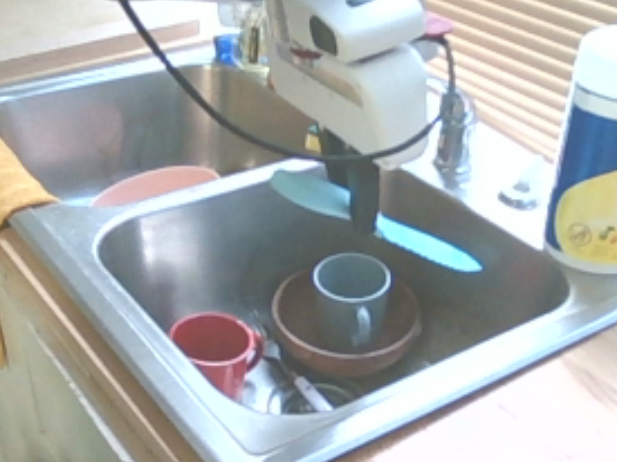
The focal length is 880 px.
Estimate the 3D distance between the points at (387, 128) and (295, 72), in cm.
14.0
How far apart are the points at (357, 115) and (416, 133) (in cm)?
4.5
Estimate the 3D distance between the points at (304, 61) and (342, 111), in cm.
6.5
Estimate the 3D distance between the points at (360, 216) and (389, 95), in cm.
15.4
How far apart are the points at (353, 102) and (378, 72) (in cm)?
4.4
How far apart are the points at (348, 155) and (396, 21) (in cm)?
13.4
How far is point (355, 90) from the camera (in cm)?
61.6
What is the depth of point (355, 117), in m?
0.63
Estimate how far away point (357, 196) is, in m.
0.71
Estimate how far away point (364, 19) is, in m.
0.57
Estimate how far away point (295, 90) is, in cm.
71.7
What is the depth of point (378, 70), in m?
0.58
